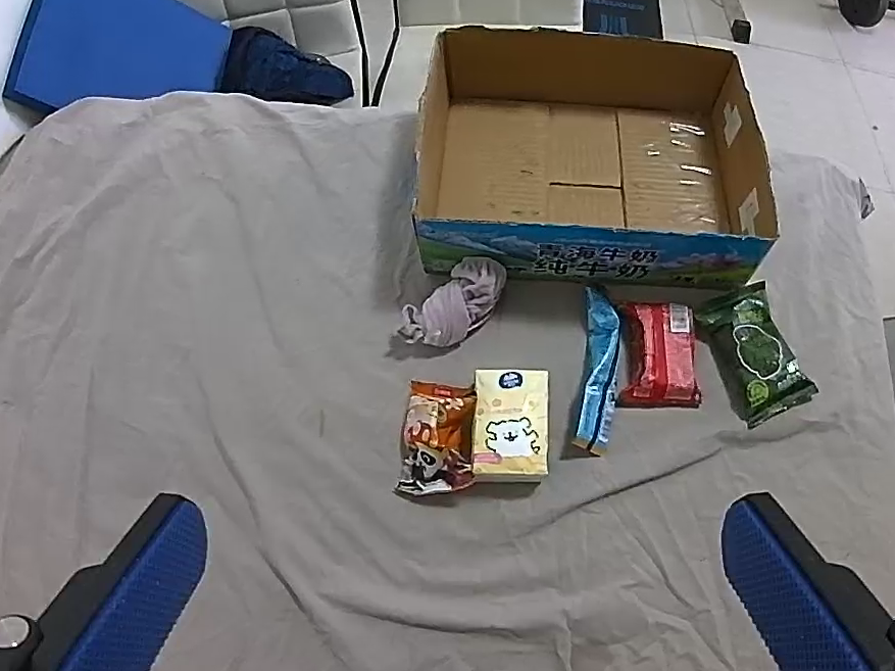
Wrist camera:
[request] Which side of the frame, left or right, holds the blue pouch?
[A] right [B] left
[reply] [A] right
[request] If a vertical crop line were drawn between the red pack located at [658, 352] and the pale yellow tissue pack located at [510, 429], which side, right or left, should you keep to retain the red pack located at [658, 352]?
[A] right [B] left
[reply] [A] right
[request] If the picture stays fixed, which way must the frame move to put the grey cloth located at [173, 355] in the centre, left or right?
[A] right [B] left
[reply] [B] left
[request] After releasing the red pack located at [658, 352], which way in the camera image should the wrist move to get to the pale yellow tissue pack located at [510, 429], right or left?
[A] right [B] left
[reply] [B] left
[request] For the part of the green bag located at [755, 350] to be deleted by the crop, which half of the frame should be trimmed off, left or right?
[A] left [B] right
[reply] [B] right
